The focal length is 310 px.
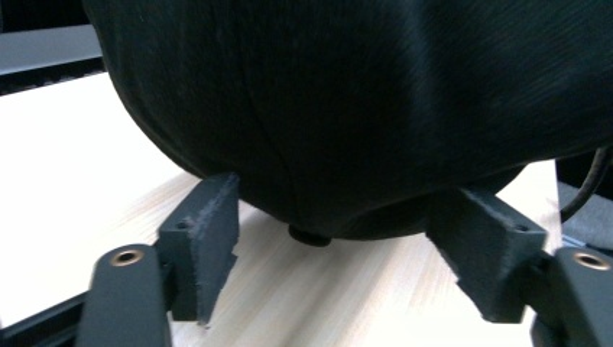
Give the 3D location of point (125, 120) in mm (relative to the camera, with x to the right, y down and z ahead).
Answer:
(-210, -61, 363)

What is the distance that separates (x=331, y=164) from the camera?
113 millimetres

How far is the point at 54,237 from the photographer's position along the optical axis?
22.6 centimetres

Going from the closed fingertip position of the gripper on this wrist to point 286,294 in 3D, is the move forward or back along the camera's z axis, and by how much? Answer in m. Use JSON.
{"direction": "forward", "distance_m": 0.102}

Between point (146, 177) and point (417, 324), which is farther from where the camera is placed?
point (146, 177)

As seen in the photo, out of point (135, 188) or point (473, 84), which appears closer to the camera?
point (473, 84)

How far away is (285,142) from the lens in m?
0.110

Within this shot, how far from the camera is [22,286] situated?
0.640 feet

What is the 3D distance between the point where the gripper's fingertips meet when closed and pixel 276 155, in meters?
0.025

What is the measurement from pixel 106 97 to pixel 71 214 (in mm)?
216

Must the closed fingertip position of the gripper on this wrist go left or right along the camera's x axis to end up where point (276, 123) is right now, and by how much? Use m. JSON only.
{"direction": "left", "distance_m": 0.020}

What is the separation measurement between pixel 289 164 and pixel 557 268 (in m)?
0.082

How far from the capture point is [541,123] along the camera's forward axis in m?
0.090

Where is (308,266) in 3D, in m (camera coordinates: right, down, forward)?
(0.003, 0.071, 0.235)

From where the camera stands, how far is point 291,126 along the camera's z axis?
105 mm

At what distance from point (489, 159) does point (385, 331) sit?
14.8cm

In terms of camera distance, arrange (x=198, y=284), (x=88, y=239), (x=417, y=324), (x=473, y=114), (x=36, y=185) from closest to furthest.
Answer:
(x=198, y=284), (x=473, y=114), (x=417, y=324), (x=88, y=239), (x=36, y=185)

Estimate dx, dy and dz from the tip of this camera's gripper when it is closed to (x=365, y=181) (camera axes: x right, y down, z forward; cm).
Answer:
(1.1, -0.4, 0.1)

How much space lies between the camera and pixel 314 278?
22.8 centimetres

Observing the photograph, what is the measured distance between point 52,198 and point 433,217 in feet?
0.955

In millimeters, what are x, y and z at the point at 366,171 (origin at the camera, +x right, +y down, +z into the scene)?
(22, -1, 110)

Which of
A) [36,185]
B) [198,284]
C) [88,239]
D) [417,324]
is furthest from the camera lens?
[36,185]

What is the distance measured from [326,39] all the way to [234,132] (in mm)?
47

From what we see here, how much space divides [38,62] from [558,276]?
6.219ft

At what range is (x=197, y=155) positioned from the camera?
130mm

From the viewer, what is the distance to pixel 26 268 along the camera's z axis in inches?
8.07

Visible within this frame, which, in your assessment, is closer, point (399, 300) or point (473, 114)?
point (473, 114)
